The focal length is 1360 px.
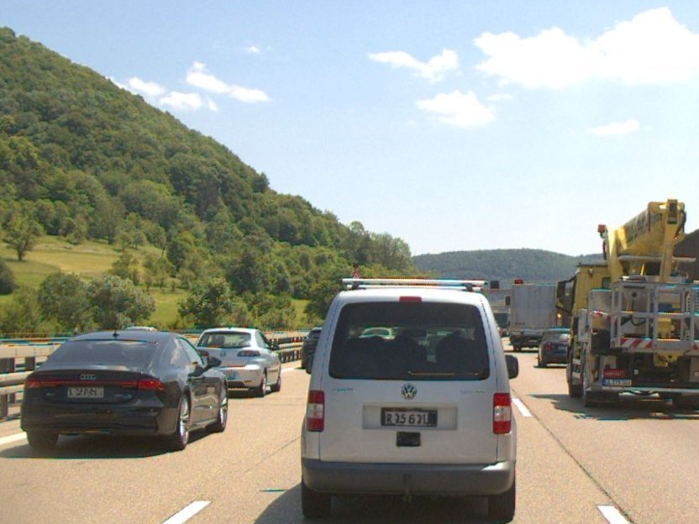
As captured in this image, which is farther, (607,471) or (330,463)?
(607,471)

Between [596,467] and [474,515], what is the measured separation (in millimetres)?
4763

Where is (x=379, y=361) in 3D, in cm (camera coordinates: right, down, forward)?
(23, 72, 1033)

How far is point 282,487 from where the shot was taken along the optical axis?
43.4ft

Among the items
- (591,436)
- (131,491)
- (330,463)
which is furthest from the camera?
(591,436)

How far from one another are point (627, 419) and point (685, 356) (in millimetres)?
2873

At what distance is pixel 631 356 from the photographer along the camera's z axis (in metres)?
25.7

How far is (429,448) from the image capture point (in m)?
10.1

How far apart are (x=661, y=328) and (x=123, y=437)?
1108 centimetres

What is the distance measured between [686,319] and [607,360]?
6.36 ft

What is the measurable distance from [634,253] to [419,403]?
20.5 metres

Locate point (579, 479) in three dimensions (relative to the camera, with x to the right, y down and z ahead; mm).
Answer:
(2356, 2130, 13708)

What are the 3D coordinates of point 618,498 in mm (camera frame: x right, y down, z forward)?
(2457, 2064, 12189)

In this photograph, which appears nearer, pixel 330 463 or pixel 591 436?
pixel 330 463

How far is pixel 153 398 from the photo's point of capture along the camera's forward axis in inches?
622

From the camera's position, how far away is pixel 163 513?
11362mm

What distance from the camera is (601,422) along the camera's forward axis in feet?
71.7

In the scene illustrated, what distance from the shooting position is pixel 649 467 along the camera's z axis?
14898 millimetres

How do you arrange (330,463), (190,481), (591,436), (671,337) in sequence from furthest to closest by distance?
(671,337) > (591,436) > (190,481) > (330,463)

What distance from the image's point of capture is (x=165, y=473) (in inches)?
568

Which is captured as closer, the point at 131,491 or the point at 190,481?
the point at 131,491

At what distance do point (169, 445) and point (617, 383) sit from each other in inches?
399

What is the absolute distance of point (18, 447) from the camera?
17.6m
